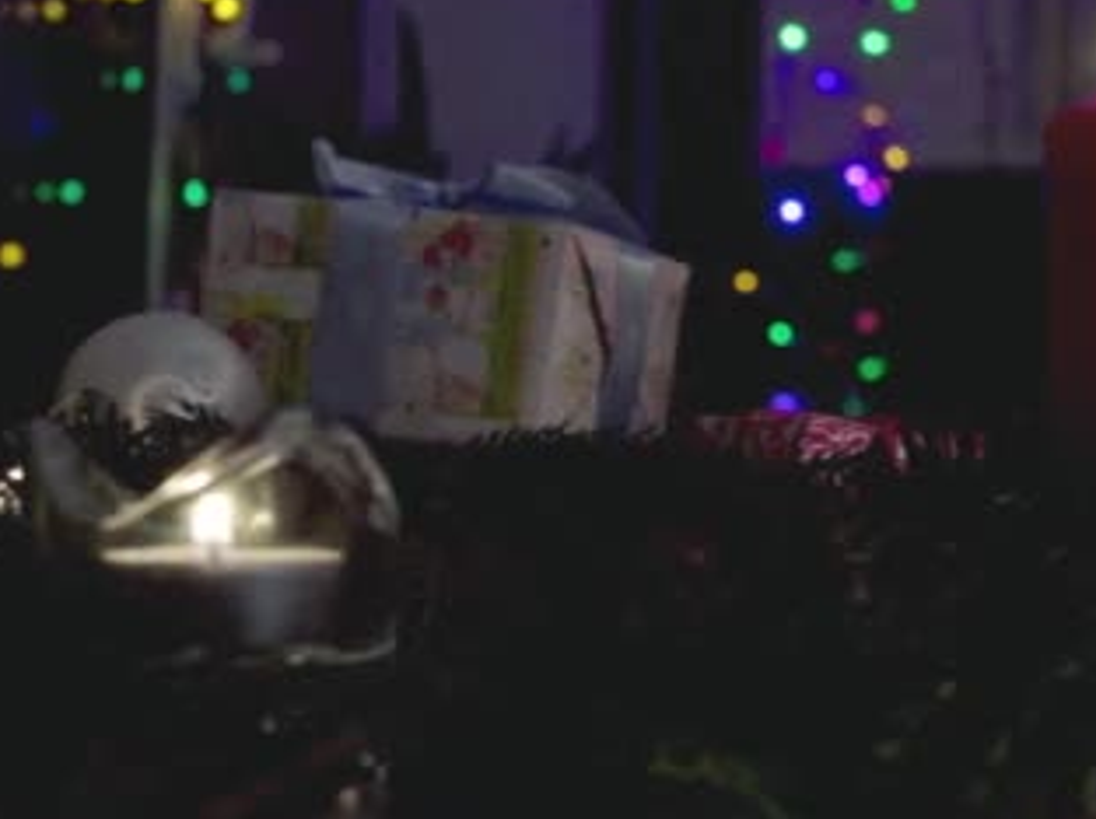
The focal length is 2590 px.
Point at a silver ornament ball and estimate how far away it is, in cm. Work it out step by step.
Pixel: (166, 372)
Endpoints: (68, 362), (260, 383)
Size in pixels = √((260 − 68)² + (383 − 362)²) = 193 px
Physical size ≈ 6.1 cm
Distance from the camera = focal length × physical size / size in pixels = 2590 × 6.1 / 193 = 81.9 cm
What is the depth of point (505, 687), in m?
0.471
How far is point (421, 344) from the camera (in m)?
1.068
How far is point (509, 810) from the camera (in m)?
0.477
